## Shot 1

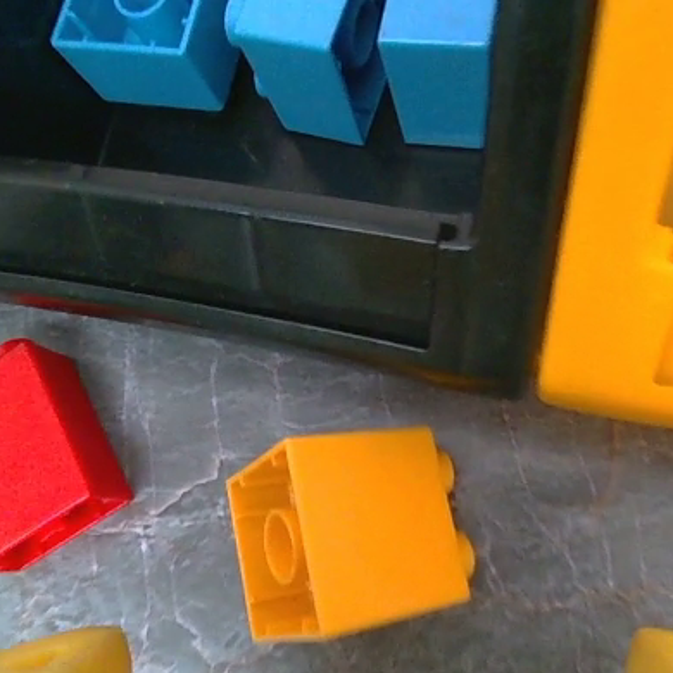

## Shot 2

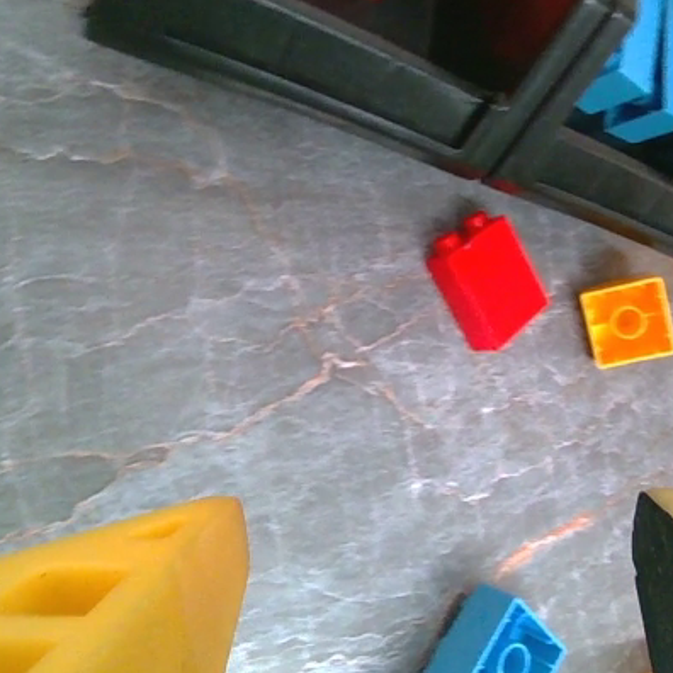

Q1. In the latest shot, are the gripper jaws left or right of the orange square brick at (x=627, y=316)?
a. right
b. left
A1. b

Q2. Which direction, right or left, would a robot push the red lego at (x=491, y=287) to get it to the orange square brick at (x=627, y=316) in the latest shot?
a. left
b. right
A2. b

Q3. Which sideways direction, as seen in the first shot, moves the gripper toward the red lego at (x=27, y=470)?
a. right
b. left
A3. b

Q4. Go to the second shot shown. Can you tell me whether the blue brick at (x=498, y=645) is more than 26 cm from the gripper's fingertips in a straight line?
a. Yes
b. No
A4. b

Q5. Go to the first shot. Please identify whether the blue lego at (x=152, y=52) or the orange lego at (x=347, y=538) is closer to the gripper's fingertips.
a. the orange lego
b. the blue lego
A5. a

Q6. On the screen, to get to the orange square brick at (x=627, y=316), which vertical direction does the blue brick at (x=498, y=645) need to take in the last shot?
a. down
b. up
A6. b

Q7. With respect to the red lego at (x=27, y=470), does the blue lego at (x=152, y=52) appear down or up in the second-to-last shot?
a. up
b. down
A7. a

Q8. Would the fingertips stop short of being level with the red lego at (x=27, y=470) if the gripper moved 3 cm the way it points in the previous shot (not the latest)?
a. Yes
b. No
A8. a

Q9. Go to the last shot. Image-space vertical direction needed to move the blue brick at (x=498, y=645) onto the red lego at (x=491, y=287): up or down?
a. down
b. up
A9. b

